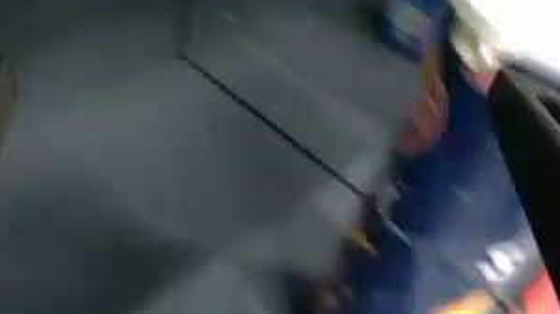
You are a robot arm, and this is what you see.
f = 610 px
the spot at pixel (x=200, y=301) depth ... 31.9cm
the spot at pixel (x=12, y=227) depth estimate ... 31.9cm
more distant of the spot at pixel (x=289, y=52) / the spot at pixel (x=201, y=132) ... The spot at pixel (x=289, y=52)
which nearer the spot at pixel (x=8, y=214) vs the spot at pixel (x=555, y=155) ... The spot at pixel (x=555, y=155)
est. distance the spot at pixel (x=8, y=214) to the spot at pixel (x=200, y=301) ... 11.7cm
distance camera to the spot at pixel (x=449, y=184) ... 20.5cm
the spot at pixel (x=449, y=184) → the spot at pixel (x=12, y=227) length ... 23.2cm
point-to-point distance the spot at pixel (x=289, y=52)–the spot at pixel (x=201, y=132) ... 13.4cm
